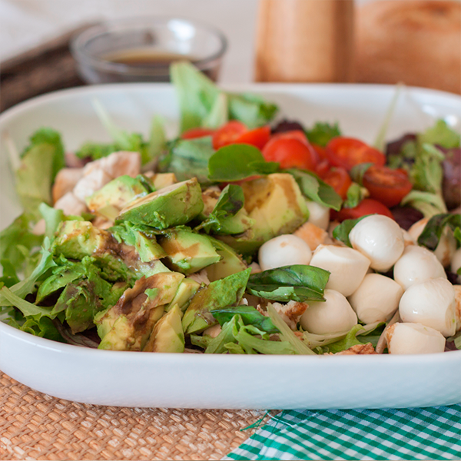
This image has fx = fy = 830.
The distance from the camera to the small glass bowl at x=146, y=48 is 55.7 centimetres.
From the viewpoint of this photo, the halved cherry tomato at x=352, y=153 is 42.1 centimetres away.
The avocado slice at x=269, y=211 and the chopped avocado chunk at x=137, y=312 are 7.7 centimetres apart.
